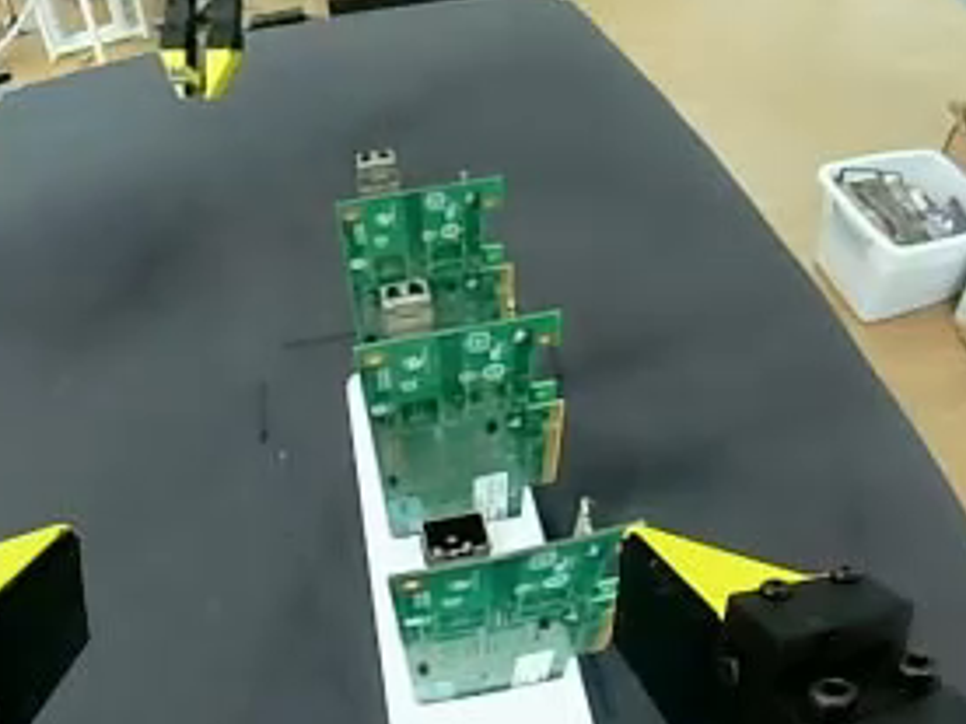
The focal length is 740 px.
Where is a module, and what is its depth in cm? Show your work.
Position in the image: (467, 400)
Endpoints: (375, 442), (561, 408)
Span in the image = √((561 - 375)² + (442 - 408)²) = 189 px
True span ≈ 6.5 cm
Distance = focal length · true span / span in the image = 740 · 6.5 / 189 = 25.4 cm
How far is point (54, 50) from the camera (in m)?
2.564
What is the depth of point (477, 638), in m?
0.197
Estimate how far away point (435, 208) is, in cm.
28.2
